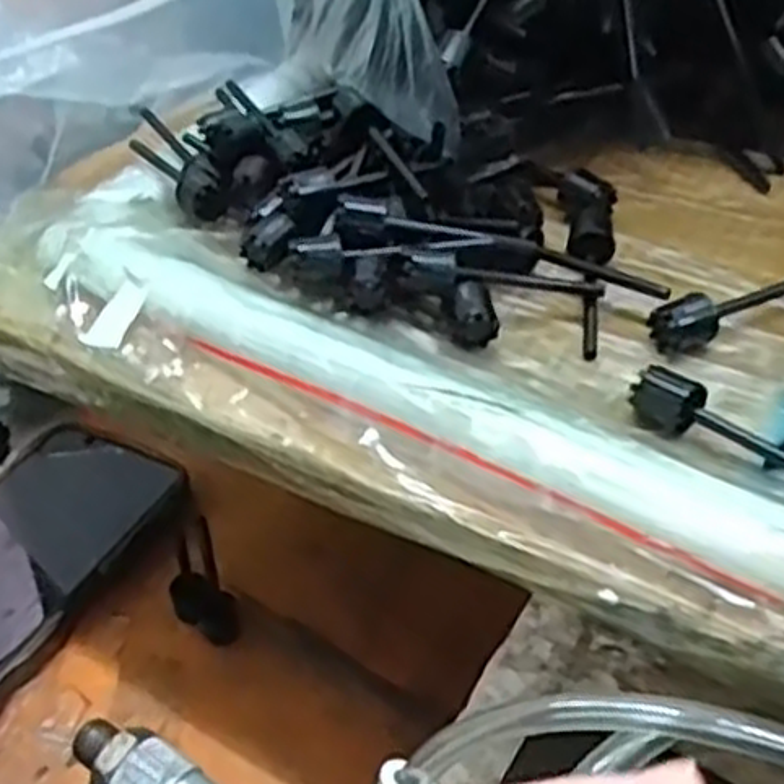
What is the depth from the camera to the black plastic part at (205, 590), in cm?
40.2
